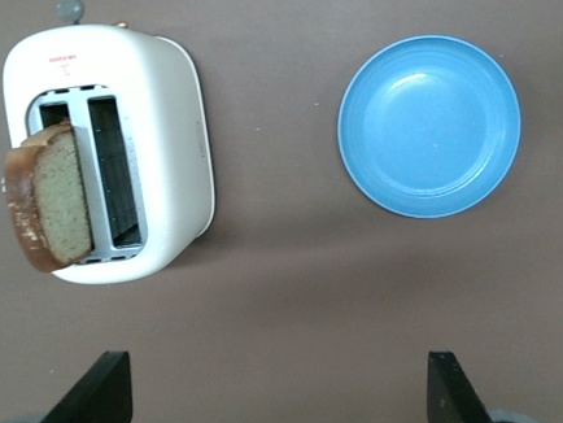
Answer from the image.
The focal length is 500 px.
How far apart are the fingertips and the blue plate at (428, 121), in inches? about 17.3 in
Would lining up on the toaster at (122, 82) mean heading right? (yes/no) no
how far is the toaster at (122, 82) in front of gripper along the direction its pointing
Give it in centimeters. about 25.8 cm
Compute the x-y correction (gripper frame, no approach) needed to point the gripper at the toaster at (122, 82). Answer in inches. left 5.8 in; up 4.5 in
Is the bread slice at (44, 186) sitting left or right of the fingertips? left
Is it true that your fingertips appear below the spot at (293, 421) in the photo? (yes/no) no
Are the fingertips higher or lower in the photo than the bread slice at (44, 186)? lower
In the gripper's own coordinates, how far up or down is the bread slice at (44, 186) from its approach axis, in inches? up 1.3 in
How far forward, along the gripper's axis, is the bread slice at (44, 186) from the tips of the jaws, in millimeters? about 210 mm
